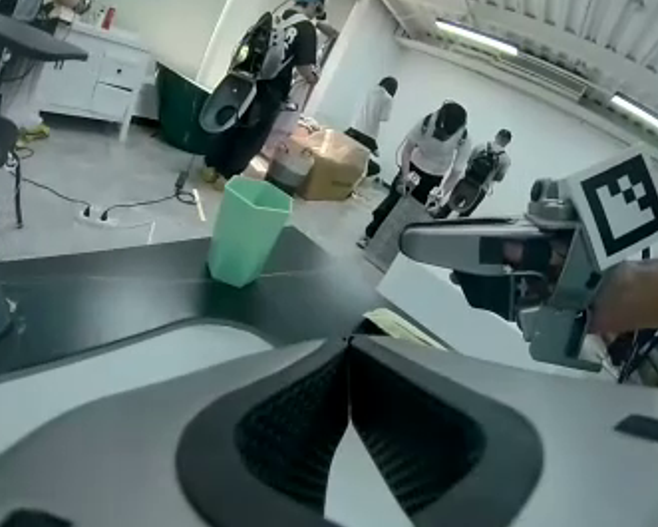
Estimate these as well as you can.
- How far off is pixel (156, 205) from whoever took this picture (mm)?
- Close to 1627 mm.
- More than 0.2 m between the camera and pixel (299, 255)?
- yes
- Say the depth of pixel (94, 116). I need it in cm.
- The depth is 171.8 cm.
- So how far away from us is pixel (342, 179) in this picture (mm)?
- That's 3017 mm.
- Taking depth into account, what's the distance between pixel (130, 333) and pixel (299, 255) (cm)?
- Best guess: 23.4 cm.
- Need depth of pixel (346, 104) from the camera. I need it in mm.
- 4320 mm.
